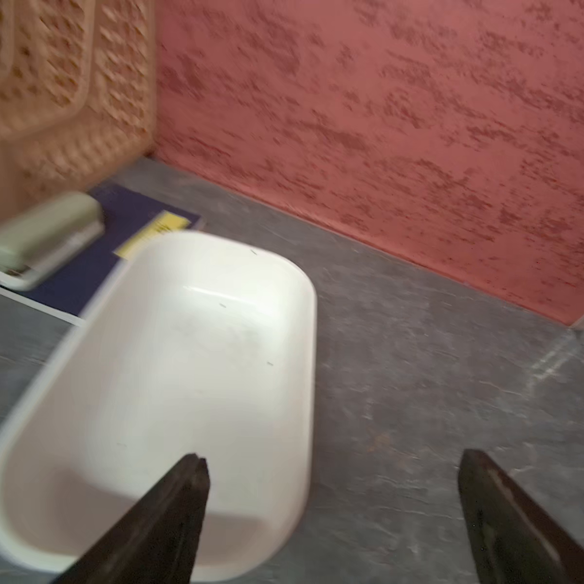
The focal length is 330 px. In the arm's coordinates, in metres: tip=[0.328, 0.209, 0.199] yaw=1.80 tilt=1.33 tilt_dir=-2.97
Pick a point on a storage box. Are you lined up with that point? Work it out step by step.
Storage box: at (171, 379)
Spot straight below the gripper: below the image
Error right in the image ~ -0.100 m
Error up in the image ~ 0.126 m
Image right, in the arm's axes = (cos(yaw), sin(yaw)) = (cos(1.80), sin(1.80)) = (-0.227, 0.974)
Image up, in the arm's axes = (-sin(yaw), cos(yaw)) = (-0.974, -0.227)
Move = error right * image right + error up * image up = -0.100 * (-0.227, 0.974) + 0.126 * (-0.974, -0.227) = (-0.100, -0.126) m
Target = tip + move = (0.328, 0.209) + (-0.100, -0.126) = (0.228, 0.083) m
Length of the move = sqrt((-0.100)**2 + (-0.126)**2) = 0.161 m
Lined up (within 0.02 m)? 0.161 >= 0.02, so no
